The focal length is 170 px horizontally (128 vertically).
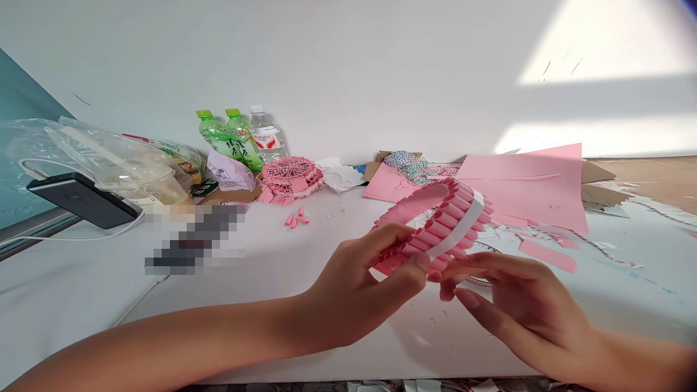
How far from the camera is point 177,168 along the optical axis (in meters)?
0.359

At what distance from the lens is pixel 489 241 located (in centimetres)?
27.4

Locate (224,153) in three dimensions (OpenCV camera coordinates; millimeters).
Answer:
(-320, -161, 471)

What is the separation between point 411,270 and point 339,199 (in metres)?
0.307

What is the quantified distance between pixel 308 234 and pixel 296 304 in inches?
7.68

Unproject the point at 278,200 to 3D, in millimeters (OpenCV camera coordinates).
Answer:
(-143, 8, 390)

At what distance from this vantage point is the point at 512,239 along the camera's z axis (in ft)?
0.910

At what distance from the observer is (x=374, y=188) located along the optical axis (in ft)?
1.377

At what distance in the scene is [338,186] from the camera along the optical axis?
0.436m

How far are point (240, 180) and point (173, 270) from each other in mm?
236

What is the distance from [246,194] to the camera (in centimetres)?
42.1

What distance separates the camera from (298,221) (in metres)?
0.332

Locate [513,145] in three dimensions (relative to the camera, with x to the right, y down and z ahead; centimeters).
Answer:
(53.2, -21.5, 54.0)

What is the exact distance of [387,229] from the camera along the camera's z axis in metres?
0.122

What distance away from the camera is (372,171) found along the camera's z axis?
0.484 meters

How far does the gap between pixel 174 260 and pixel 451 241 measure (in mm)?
384

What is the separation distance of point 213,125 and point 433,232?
57.4 centimetres

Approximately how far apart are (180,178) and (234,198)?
11.3 cm
